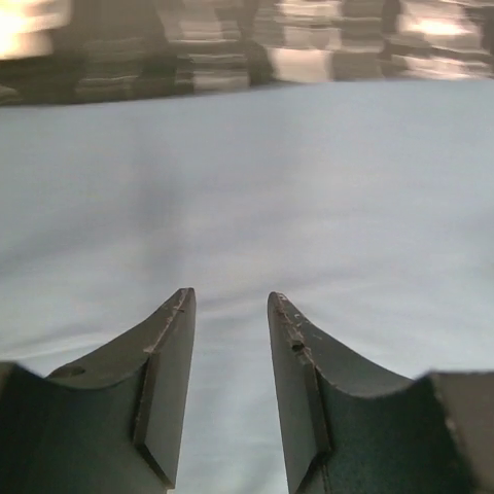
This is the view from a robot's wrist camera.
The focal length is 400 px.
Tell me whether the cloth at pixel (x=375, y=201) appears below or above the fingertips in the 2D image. above
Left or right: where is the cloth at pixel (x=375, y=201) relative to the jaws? right
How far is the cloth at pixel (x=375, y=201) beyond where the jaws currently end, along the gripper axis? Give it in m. 0.113
